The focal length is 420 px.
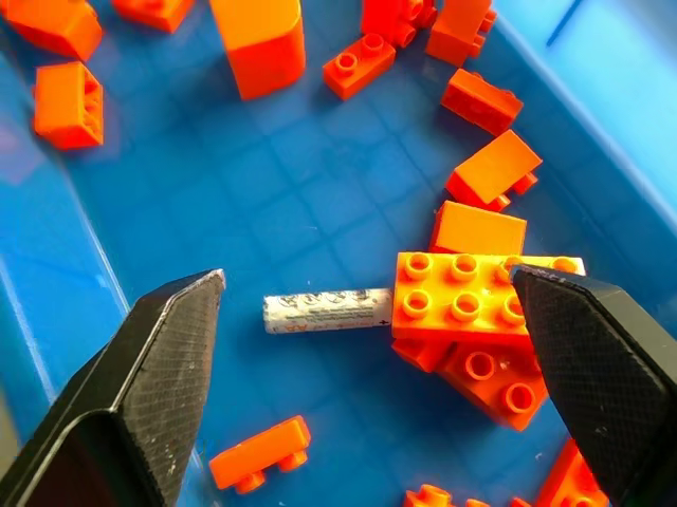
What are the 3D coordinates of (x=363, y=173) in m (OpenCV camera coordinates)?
(0.013, -0.032, 0.174)

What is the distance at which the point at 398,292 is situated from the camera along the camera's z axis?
0.138m

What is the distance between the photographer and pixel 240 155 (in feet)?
0.585

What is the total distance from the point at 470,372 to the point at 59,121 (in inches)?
7.05

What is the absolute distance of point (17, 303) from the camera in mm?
108

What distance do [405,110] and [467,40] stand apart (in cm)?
3.9

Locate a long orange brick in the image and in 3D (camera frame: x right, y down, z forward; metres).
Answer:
(476, 301), at (0.045, 0.015, 0.130)

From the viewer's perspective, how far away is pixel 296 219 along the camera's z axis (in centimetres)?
17.0

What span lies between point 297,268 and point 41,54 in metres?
0.153

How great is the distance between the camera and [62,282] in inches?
5.11

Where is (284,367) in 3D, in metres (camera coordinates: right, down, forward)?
(-0.018, 0.042, 0.152)

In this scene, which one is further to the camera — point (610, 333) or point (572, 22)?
point (572, 22)

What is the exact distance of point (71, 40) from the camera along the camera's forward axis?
0.178 meters

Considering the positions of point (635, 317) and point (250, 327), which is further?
point (250, 327)

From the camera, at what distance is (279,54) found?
0.169 meters

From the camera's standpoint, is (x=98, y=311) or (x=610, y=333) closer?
(x=610, y=333)

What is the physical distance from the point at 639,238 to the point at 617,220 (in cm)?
1.0

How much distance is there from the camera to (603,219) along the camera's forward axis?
16.3 cm
